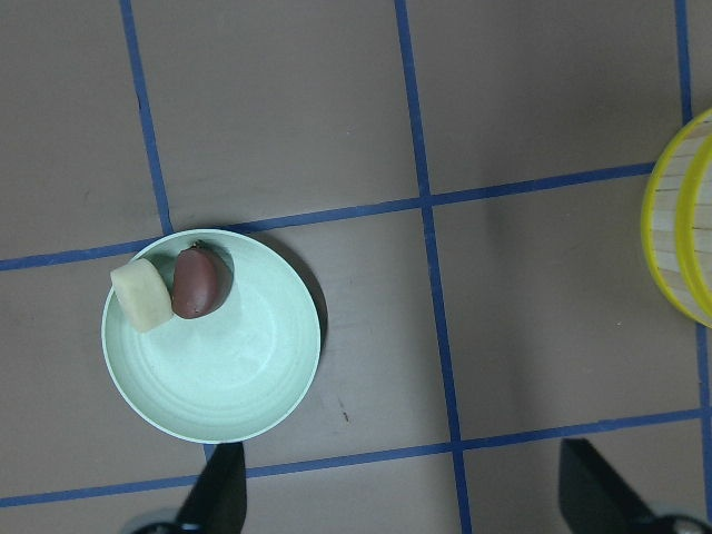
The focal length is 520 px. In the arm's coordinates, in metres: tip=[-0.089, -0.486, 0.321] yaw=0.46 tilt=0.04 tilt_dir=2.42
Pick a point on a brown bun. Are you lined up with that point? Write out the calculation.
Brown bun: pixel (198, 280)
Spot straight below the gripper: (380, 303)
Offset right in the image ≈ -0.159 m
Offset up in the image ≈ 0.028 m
Image right, in the arm's axes = (cos(yaw), sin(yaw)) = (cos(0.46), sin(0.46)) = (0.896, 0.444)
Image up, in the arm's axes = (-sin(yaw), cos(yaw)) = (-0.444, 0.896)
Move = offset right × image right + offset up × image up = -0.159 × (0.896, 0.444) + 0.028 × (-0.444, 0.896) = (-0.155, -0.046) m
New position = tip + move = (-0.089, -0.486) + (-0.155, -0.046) = (-0.244, -0.532) m
Length of the move = √((-0.155)² + (-0.046)²) = 0.162 m
Lined up (within 0.02 m)? 0.162 ≥ 0.02, so no
